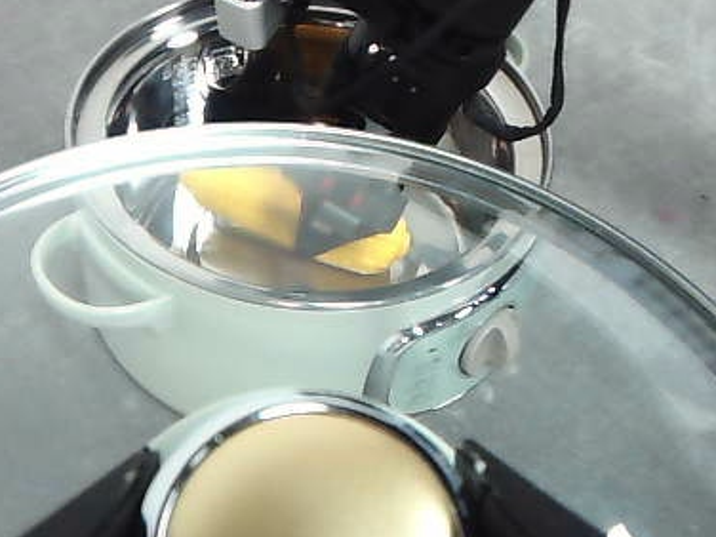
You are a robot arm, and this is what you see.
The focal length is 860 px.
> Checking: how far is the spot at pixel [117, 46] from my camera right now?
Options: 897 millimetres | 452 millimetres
452 millimetres
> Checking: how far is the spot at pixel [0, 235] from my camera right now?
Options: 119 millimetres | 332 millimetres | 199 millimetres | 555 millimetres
199 millimetres
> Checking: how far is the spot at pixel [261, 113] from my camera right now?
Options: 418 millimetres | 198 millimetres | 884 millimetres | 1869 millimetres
418 millimetres
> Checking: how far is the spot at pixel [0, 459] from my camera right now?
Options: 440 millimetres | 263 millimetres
440 millimetres
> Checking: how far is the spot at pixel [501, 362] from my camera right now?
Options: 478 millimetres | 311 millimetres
478 millimetres
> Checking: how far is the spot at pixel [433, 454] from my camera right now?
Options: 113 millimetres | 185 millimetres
113 millimetres
